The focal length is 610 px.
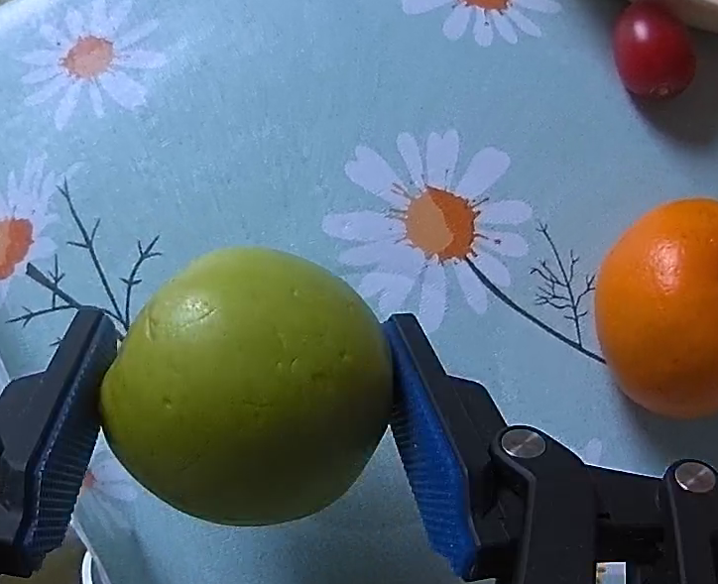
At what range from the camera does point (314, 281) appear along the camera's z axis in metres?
0.102

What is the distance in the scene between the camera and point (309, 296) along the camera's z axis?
0.099 m

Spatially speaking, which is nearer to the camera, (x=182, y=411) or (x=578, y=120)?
(x=182, y=411)

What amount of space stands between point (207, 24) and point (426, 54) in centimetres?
7.7

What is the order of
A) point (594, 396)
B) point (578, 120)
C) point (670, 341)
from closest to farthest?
1. point (670, 341)
2. point (594, 396)
3. point (578, 120)

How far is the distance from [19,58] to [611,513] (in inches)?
8.69

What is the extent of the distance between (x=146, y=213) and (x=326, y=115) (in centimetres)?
6.3

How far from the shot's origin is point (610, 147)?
7.36 inches

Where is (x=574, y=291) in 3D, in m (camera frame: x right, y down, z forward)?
(0.064, 0.002, 0.173)

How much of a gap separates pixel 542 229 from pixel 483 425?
0.103 meters

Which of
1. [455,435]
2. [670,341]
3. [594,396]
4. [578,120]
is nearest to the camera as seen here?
[455,435]

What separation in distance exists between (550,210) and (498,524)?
4.87 inches

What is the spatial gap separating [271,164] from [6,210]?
8.6 cm

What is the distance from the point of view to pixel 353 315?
0.103 m

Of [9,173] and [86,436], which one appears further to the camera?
[9,173]

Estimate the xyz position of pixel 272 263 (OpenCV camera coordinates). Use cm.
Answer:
(-1.5, -0.5, 10.3)

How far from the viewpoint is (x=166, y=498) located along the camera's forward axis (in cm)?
9.5

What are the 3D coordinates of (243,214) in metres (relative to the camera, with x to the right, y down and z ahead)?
(-0.033, -0.022, 0.173)

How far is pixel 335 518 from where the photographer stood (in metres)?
0.152

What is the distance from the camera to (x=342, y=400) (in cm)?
9.7

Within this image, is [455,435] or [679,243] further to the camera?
[679,243]

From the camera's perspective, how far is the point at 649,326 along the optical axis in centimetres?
13.5

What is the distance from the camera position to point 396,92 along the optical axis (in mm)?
188
